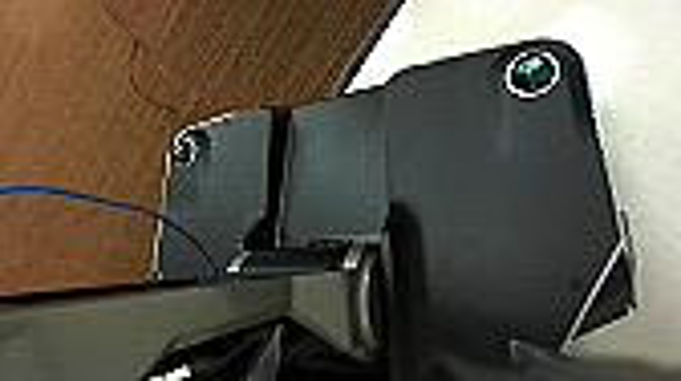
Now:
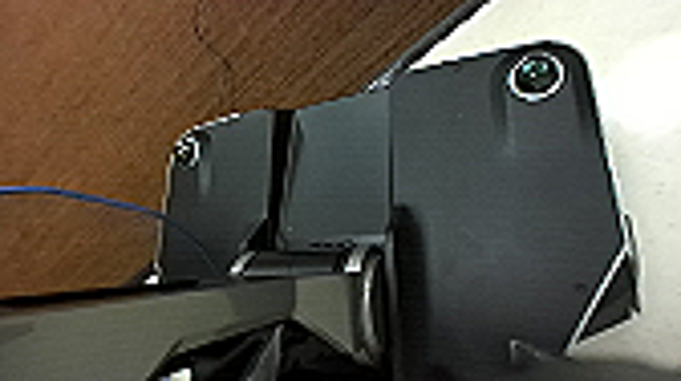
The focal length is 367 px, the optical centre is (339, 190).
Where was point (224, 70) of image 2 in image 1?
hidden
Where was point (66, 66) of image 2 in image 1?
[31, 181]
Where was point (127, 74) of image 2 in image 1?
[93, 169]
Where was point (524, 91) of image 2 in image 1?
moved
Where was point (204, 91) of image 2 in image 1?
hidden
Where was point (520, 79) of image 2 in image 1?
moved
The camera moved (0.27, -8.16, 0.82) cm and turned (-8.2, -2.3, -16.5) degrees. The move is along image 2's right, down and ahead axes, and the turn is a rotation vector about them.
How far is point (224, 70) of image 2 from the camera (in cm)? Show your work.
Same point in image 1: hidden, so can't triangulate
Estimated depth ~ 99.7 cm
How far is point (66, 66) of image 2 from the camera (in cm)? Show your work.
Same point in image 1: (31, 181)
Lens distortion: small
Without the rotation = (31, 181) rotated by (8.2, 2.3, 16.5) degrees = (69, 44)
Parallax in y = 44 - 66 = -22 px
Pixels from centre = 44 - 190 = -146 px
Depth = (focal length * move down - pixels from centre * move ahead) / parallax = (367 * (-8.16) - (-146) * 0.82) / (-22) = (-2994.72 - (-119.72)) / (-22) = -2875 / (-22) = 130.7 cm
